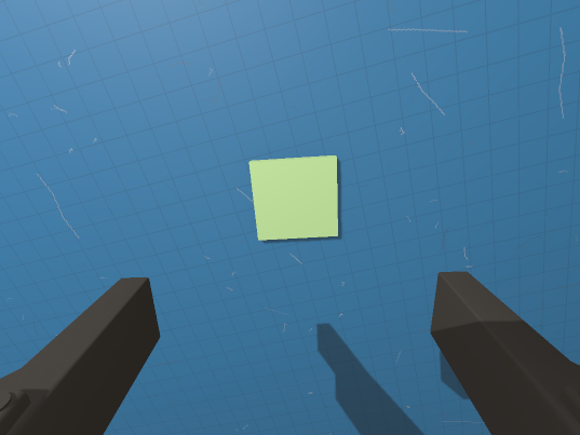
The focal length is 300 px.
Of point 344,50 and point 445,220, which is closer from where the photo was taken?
point 344,50

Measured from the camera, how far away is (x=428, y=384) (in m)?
0.264

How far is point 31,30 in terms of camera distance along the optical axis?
162mm

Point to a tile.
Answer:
(295, 196)

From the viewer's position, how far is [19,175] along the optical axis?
0.196 m

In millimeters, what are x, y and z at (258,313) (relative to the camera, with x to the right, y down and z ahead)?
(-24, 73, 237)

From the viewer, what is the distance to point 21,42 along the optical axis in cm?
16.4

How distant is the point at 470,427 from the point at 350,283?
0.640 feet

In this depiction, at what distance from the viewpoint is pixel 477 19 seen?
0.511 ft

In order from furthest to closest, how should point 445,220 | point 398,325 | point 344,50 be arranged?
1. point 398,325
2. point 445,220
3. point 344,50

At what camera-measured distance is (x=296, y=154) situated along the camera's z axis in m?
0.187

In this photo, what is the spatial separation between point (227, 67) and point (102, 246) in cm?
15.2

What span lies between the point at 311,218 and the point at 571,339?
231 mm

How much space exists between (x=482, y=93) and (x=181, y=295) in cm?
24.0

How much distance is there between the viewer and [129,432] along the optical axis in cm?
29.5

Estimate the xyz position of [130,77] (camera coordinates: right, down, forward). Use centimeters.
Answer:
(-9.3, -8.2, 17.1)

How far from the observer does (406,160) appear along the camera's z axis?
187 mm
